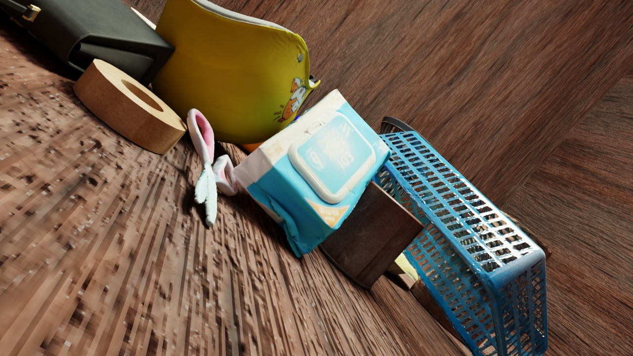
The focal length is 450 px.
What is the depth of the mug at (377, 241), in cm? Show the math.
Endpoints: (400, 204), (341, 272)
Real size ≈ 11.5 cm
Size in the image = √((400 − 341)² + (272 − 204)²) = 90 px
Distance from the camera = focal length × real size ÷ size in the image = 450 × 11.5 ÷ 90 = 57.5 cm
